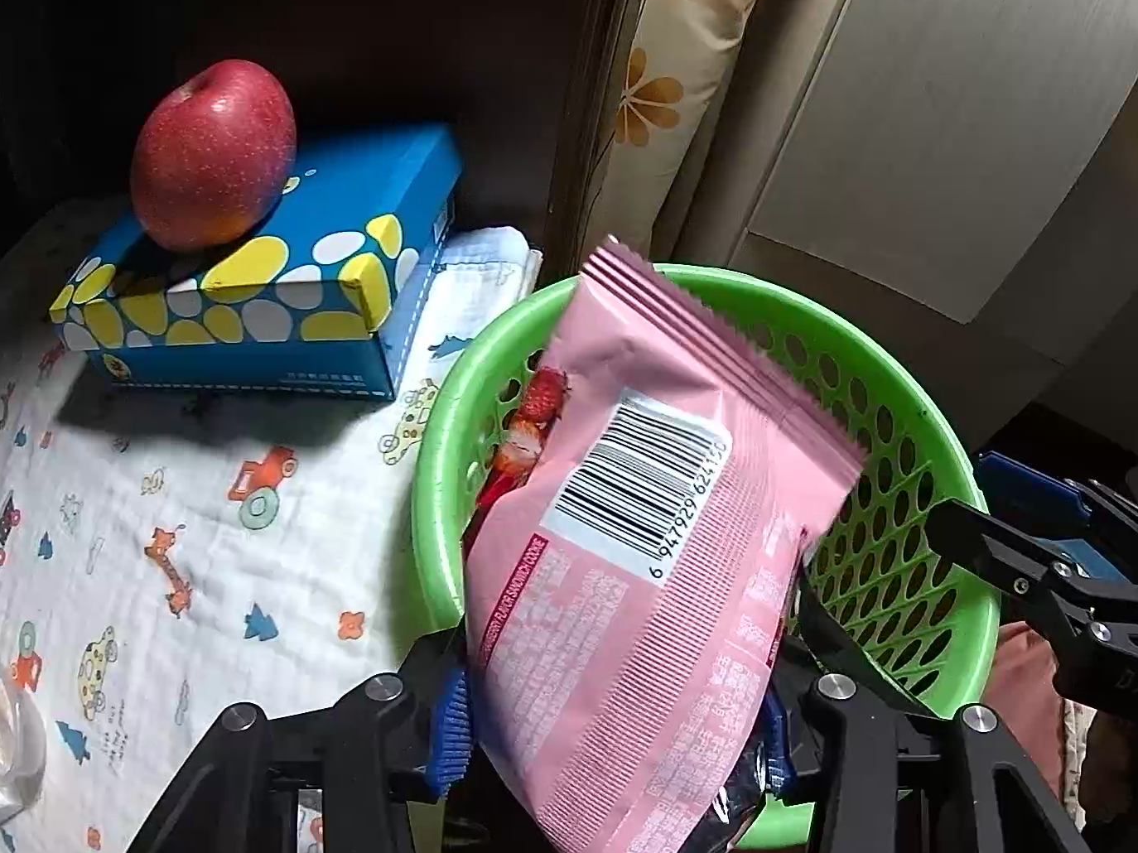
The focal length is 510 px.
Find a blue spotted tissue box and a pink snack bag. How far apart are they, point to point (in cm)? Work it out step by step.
Blue spotted tissue box: at (315, 301), depth: about 16.9 cm
Pink snack bag: at (629, 581), depth: about 8.0 cm
Offset in the image plane: about 14.3 cm
Depth offset = 16.9 - 8.0 = 8.9 cm
Total distance = sqrt(offset in the image plane^2 + depth offset^2) = sqrt(14.3^2 + 8.9^2) = 16.8 cm
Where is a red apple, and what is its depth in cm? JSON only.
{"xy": [228, 137], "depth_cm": 12.8}
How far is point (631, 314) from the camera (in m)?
0.10
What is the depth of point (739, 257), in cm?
57.0
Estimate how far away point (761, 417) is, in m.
0.10
